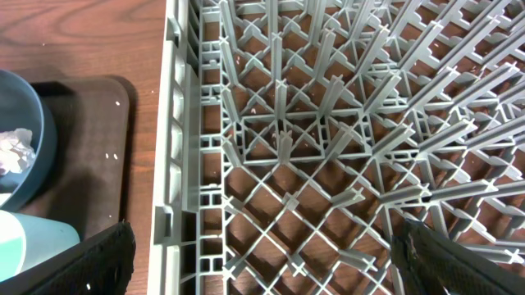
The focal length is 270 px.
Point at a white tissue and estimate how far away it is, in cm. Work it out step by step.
Position in the image: (17, 152)
Endpoints: (17, 129), (17, 172)
Size in the image = 172 − 129 = 43 px
Real size ≈ 5.3 cm
Depth = focal length × real size / size in the image = 270 × 5.3 / 43 = 33.3 cm
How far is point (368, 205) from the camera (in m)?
0.294
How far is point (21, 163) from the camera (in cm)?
32.2
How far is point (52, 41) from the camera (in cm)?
39.0
